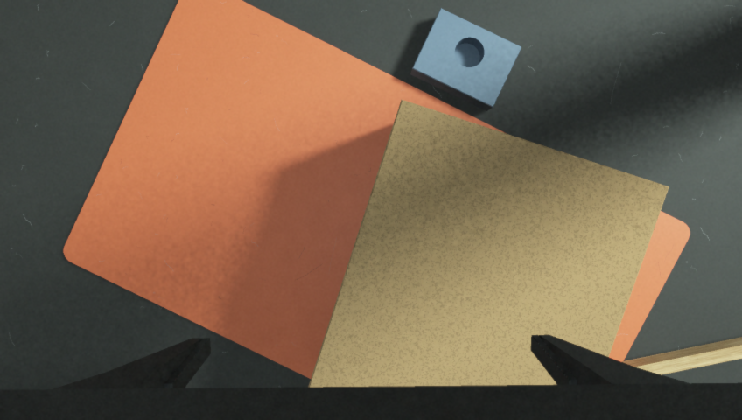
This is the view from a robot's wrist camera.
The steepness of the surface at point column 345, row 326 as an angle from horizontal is 0°.
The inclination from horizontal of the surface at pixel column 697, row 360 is 0°.
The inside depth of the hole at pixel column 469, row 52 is 1.2 cm.
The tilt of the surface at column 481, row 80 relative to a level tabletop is 0°.
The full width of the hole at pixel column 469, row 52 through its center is 2.1 cm.
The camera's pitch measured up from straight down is 3°.
